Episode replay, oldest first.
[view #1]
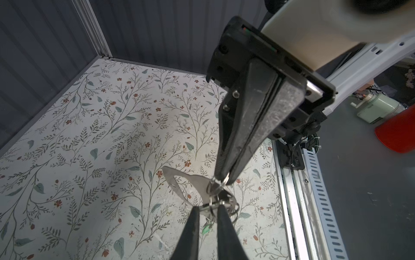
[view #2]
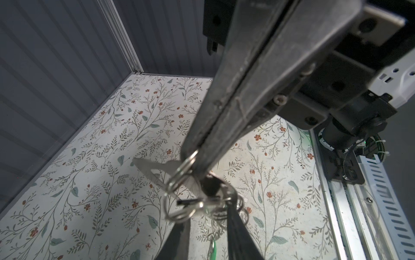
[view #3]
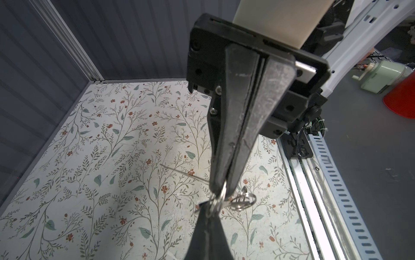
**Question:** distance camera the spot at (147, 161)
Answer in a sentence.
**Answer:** The spot at (147, 161) appears at a camera distance of 41.3 cm.

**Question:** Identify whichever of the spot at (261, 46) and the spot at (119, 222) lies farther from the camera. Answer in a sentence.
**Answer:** Of the spot at (261, 46) and the spot at (119, 222), the one sitting further away is the spot at (119, 222).

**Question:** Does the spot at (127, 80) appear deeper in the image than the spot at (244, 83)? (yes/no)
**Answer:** Yes

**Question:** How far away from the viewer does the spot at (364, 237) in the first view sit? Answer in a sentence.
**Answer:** The distance from the camera to the spot at (364, 237) in the first view comes out to 34.2 cm.

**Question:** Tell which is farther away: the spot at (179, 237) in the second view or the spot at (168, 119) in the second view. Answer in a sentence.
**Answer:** Of the pair the spot at (179, 237) in the second view and the spot at (168, 119) in the second view, the one farther out is the spot at (168, 119) in the second view.

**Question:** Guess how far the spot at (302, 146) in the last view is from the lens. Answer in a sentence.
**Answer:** In camera coordinates, the spot at (302, 146) in the last view has a depth of 40.1 cm.

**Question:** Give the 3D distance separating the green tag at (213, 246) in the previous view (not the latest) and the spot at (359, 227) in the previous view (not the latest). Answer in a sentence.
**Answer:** The Euclidean distance from the green tag at (213, 246) in the previous view (not the latest) to the spot at (359, 227) in the previous view (not the latest) measures 27.4 cm.

